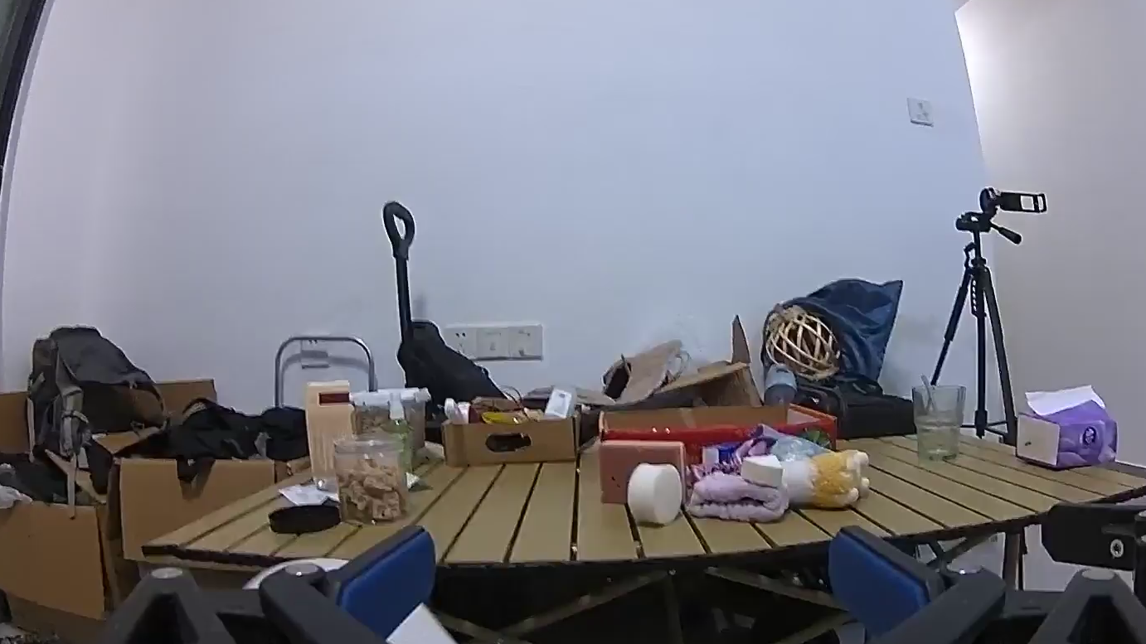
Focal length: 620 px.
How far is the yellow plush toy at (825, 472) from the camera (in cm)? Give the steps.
Actual size ≈ 5.9 cm
Edge pixels: (825, 452), (827, 507)
Size in the image = √((827 - 825)² + (507 - 452)²) = 55 px
Distance from the camera = focal length × actual size / size in the image = 620 × 5.9 / 55 = 66.5 cm
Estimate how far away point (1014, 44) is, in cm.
244.1
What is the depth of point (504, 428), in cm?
97.2
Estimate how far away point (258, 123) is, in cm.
147.1
